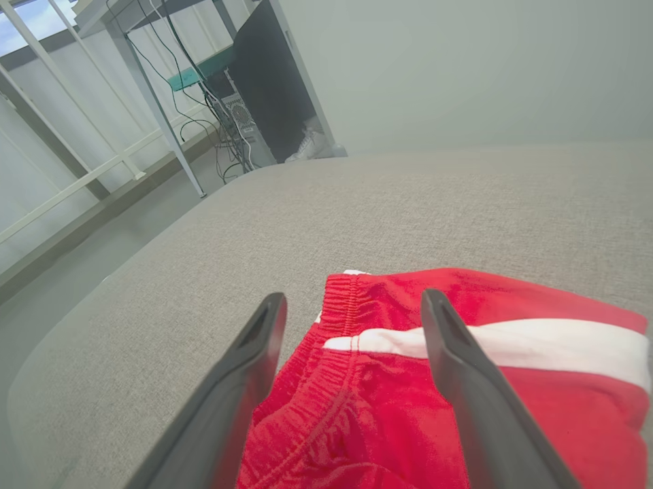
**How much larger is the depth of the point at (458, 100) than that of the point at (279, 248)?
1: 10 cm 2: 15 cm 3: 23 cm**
3: 23 cm

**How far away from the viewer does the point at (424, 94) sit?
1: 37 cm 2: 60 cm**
2: 60 cm

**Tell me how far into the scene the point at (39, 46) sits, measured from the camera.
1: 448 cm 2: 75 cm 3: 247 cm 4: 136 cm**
4: 136 cm

